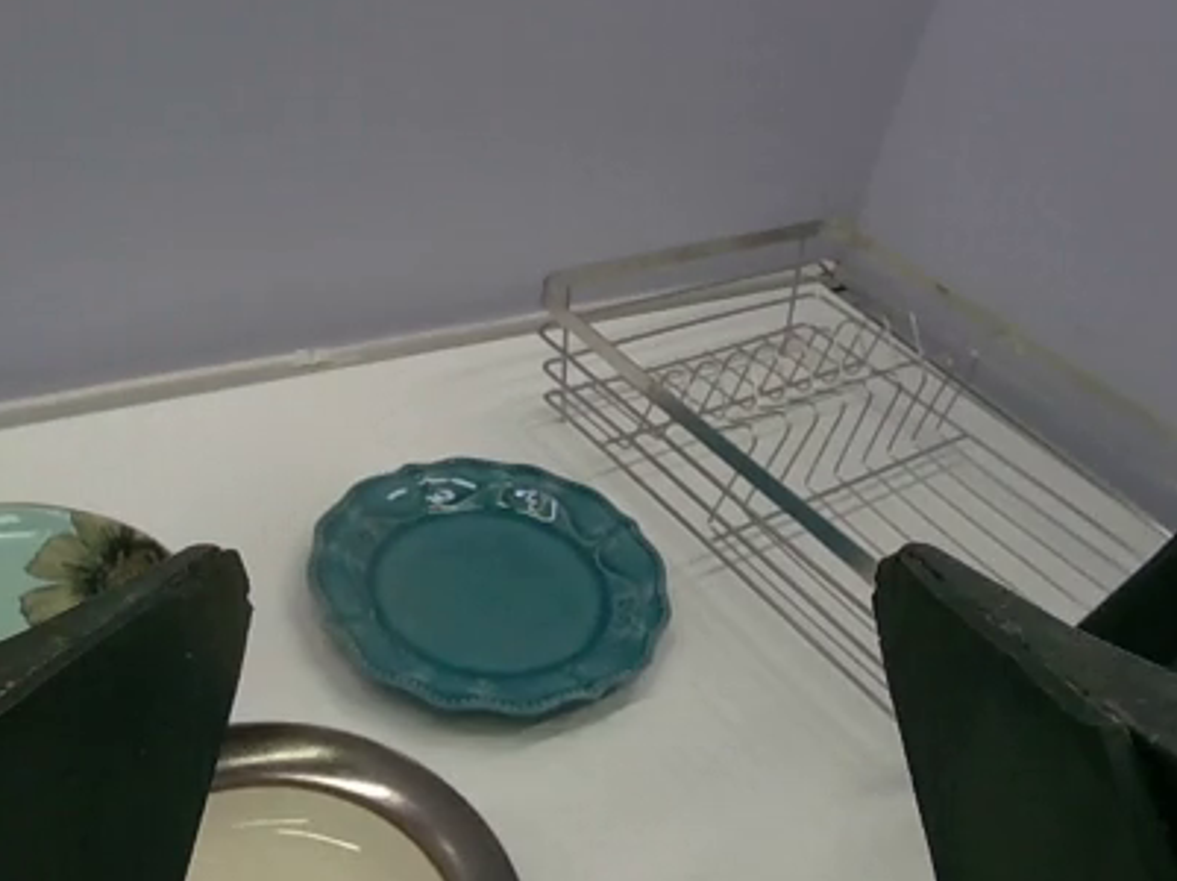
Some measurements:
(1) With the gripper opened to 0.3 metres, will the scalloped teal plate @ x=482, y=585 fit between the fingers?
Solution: yes
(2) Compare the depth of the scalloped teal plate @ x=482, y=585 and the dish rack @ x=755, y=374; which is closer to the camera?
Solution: the scalloped teal plate
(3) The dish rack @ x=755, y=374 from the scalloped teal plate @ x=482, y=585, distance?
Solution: 0.350 metres
